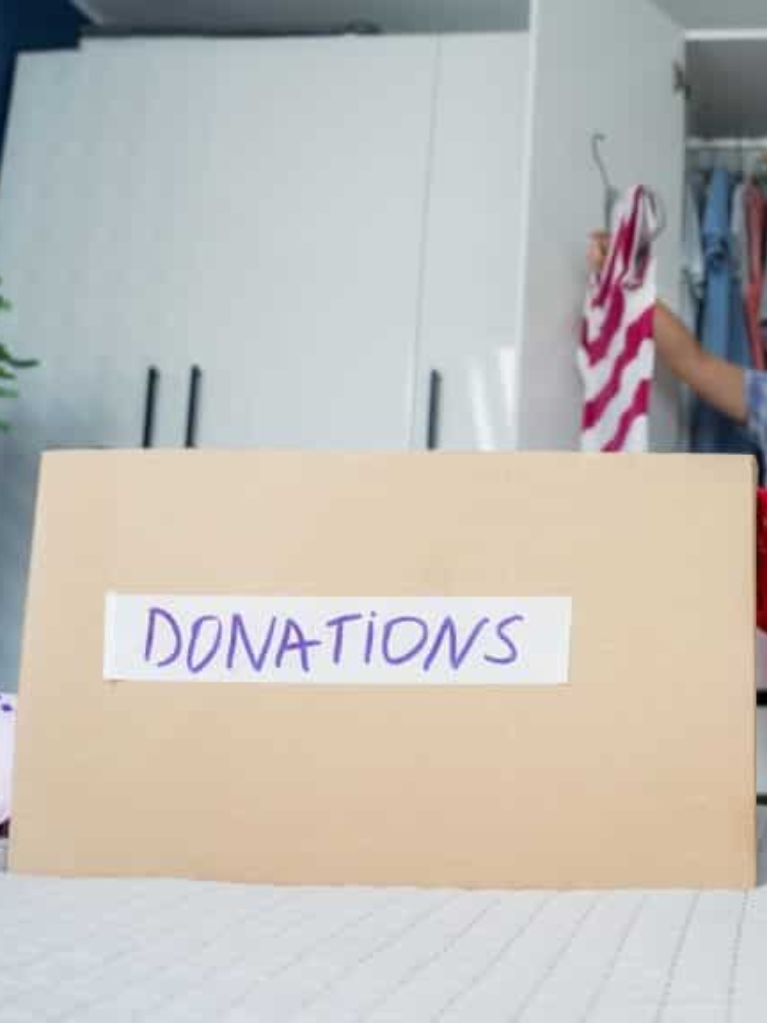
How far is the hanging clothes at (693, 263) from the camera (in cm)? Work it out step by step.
Edges: (693, 171), (693, 331)
Actual span ~ 36.6 cm
Span in the image = 331 - 171 = 160 px
Focal length ~ 1170 px
Depth = focal length * actual span / span in the image = 1170 * 36.6 / 160 = 267.6 cm
